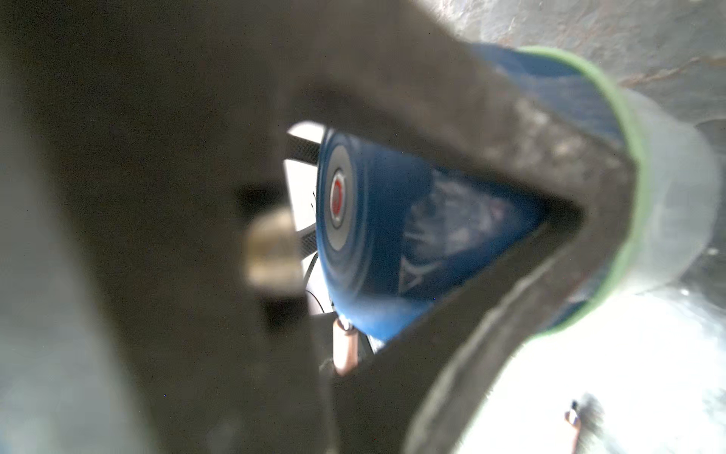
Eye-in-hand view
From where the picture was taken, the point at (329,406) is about 3.1 cm away.
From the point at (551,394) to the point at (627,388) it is 3.3 cm.
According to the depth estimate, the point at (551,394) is 12.6 cm from the camera.
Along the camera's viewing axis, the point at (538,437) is 13.3 cm out.
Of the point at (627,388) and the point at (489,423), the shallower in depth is the point at (627,388).
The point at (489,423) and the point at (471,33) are 23.3 cm apart.
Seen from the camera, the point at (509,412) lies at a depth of 14.8 cm.
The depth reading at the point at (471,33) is 16.5 cm.
